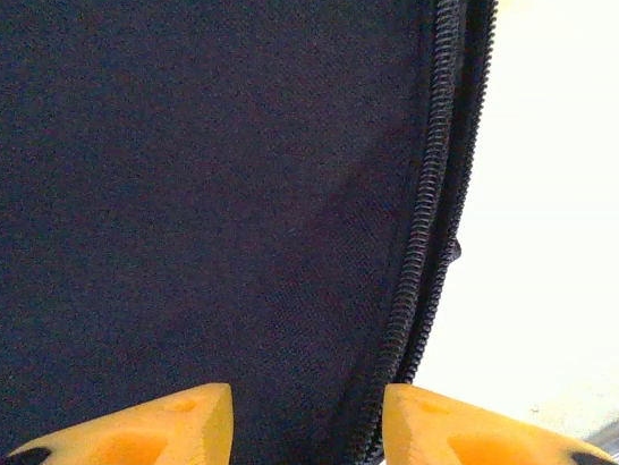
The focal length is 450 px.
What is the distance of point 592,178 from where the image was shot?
6.73 inches

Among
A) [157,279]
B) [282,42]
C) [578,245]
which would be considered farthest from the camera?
[578,245]

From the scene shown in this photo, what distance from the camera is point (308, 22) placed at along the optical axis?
125 mm

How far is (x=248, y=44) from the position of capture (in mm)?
130

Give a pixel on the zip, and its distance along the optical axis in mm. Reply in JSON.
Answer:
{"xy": [421, 239], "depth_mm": 113}

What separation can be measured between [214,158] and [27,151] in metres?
0.061

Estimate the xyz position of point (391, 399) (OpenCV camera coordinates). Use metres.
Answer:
(0.016, 0.032, 0.084)

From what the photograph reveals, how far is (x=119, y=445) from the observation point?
70mm

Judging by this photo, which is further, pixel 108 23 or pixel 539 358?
pixel 539 358

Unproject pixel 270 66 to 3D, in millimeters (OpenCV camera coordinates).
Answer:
(-12, -49, 131)

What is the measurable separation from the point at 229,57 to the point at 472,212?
105 mm

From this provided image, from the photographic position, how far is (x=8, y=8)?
0.125 metres

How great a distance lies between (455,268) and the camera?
0.180 metres

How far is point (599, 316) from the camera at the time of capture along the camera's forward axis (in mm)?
191

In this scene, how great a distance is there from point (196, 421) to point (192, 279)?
3.15 inches

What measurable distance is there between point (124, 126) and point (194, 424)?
10.3cm

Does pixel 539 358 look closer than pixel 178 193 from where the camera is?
No

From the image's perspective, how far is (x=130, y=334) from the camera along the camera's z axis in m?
0.152
